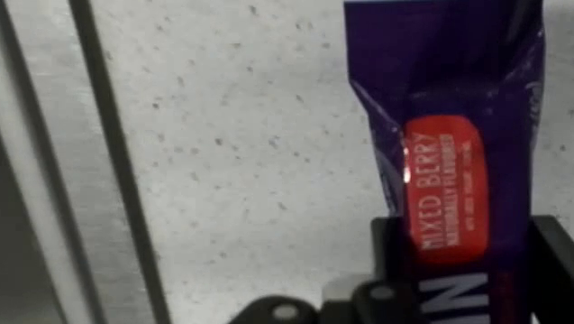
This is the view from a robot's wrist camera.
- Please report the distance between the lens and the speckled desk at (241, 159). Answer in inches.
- 10.5 in
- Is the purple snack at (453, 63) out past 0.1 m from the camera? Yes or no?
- yes
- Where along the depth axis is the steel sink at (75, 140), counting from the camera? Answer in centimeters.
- 26.7 cm
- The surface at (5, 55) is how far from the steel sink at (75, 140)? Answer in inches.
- 1.5 in
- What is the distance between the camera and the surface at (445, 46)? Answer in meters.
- 0.137 m
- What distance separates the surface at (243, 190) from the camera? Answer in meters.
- 0.273 m
